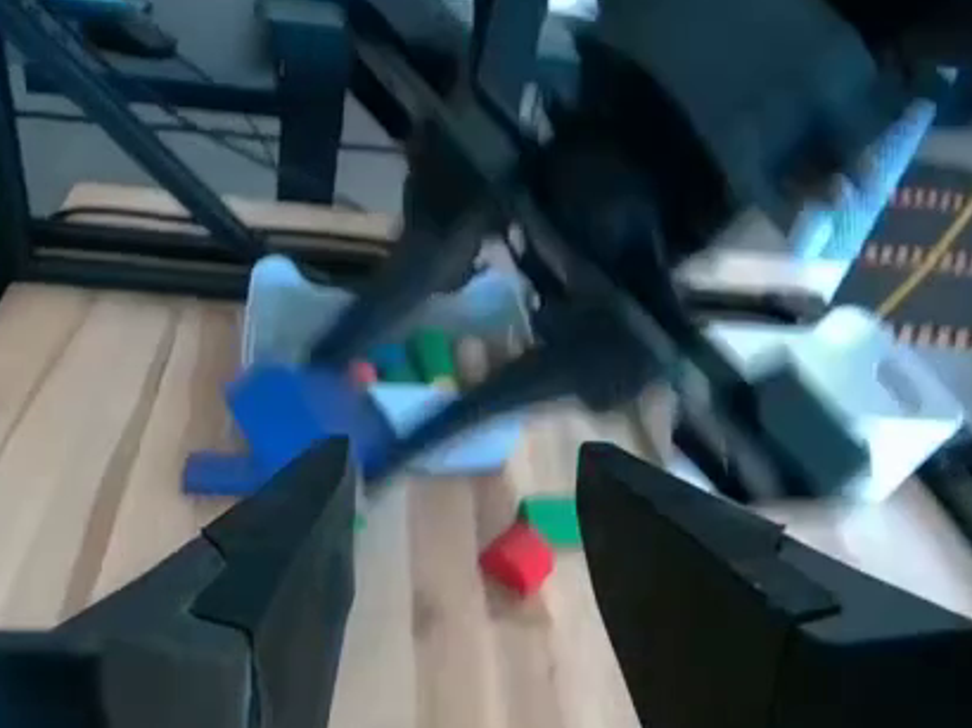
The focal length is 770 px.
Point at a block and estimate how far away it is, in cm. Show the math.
Position in the image: (515, 558)
Edges: (497, 538), (542, 584)
Span in the image = √((542 − 497)² + (584 − 538)²) = 64 px
Physical span ≈ 3.7 cm
Distance from the camera = focal length × physical span ÷ span in the image = 770 × 3.7 ÷ 64 = 44.5 cm
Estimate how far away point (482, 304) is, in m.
0.594
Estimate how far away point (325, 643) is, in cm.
8.8
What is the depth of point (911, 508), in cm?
56.4
